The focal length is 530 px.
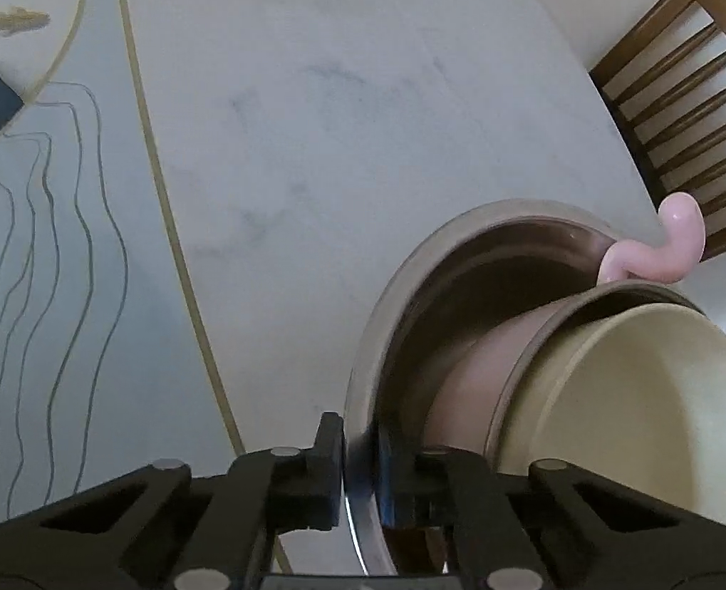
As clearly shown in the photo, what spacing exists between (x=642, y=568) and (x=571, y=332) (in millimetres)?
84

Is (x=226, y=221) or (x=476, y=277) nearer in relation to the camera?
(x=476, y=277)

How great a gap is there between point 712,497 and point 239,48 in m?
0.283

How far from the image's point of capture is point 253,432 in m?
0.187

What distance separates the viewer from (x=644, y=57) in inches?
32.49

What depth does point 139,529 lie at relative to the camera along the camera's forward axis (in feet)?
0.223

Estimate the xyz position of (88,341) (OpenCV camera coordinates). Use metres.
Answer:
(-0.099, 0.017, 0.175)

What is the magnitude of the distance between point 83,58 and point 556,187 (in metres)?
0.258

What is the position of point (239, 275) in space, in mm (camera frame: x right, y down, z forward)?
(-48, -8, 204)

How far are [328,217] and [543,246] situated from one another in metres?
0.092

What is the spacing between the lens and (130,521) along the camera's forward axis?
70mm

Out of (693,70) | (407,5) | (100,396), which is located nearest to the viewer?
(100,396)

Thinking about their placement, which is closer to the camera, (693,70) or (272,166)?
(272,166)

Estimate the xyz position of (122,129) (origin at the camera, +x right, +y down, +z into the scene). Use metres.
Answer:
(-0.103, -0.071, 0.204)

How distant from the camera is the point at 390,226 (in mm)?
237

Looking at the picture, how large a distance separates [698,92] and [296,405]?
944 mm

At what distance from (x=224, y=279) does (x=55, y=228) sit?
72 mm

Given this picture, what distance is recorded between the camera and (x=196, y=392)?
0.184 metres

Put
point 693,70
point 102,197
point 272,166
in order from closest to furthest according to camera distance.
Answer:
point 102,197
point 272,166
point 693,70

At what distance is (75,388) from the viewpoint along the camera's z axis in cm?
16.8

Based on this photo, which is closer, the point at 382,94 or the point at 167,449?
the point at 167,449

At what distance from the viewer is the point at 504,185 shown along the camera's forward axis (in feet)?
0.890

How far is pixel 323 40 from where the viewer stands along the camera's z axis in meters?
0.260
